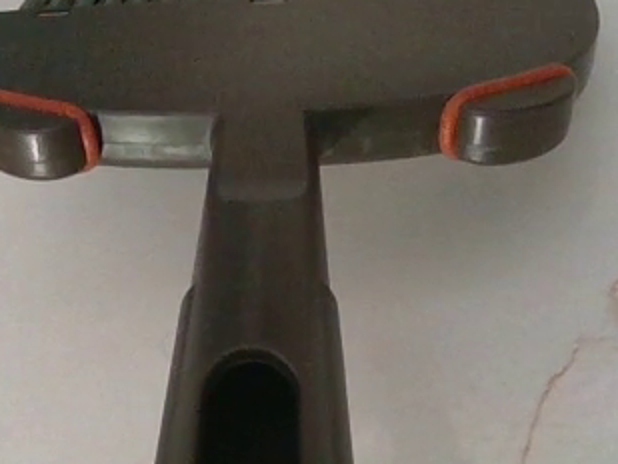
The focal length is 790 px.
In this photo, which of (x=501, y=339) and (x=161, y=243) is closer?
(x=501, y=339)

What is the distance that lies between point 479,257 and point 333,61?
0.06 metres

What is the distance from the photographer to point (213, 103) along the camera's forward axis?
0.15m

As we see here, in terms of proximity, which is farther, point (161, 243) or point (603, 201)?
point (161, 243)

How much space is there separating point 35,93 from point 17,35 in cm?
2.7

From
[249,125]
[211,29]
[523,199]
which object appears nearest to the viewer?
[249,125]

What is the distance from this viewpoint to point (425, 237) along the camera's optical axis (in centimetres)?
20.4

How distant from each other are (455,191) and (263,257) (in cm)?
10.1

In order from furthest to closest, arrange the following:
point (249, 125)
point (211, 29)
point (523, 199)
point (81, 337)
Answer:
point (81, 337), point (523, 199), point (211, 29), point (249, 125)

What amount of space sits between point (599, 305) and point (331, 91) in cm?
8.0

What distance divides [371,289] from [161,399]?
63 mm

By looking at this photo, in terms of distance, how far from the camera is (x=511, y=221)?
19.8 cm

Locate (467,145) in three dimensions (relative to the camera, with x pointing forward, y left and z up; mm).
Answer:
(157, -30, 17)

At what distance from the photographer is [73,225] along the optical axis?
24.1 cm

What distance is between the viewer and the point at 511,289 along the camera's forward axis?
0.19m

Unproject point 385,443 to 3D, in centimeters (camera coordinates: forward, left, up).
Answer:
(18.4, -1.7, -4.9)

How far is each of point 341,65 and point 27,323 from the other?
5.09 inches

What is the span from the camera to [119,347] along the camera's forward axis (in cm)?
21.7

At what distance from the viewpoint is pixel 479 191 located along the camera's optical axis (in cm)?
20.5

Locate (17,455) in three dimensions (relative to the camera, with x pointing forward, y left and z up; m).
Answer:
(0.212, 0.082, -0.063)

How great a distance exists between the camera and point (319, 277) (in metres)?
0.12

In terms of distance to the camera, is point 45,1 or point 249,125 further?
point 45,1

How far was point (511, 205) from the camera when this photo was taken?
20.0 cm
